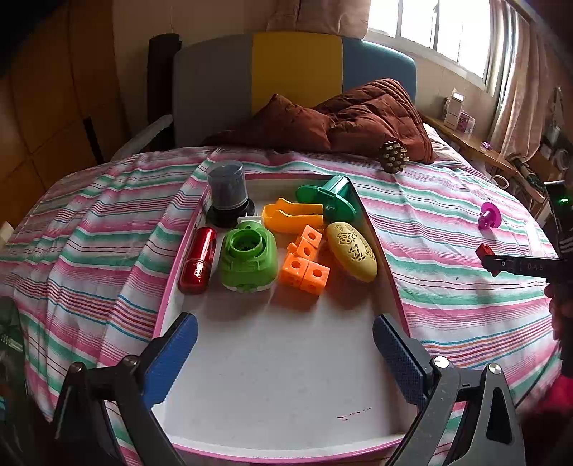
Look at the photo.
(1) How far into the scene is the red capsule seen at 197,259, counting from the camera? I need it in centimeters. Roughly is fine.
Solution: about 19cm
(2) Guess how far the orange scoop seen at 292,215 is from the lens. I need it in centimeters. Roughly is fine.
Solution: about 24cm
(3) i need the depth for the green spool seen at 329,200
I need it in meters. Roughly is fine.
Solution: about 0.24m
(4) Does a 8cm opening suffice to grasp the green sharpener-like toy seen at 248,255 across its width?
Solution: yes
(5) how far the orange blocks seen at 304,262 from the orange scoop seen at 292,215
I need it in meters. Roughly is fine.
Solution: about 0.07m
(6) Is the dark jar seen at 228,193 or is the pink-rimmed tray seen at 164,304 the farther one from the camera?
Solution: the dark jar
